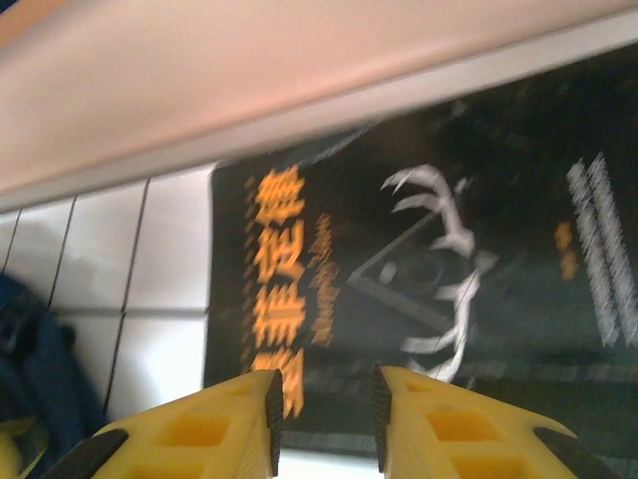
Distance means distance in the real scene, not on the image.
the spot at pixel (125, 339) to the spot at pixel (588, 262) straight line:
26.2 cm
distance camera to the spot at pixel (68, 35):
20.6 cm
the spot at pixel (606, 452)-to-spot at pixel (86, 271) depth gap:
19.0 cm
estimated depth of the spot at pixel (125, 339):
26.1 cm
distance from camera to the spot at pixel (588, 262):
13.0 cm
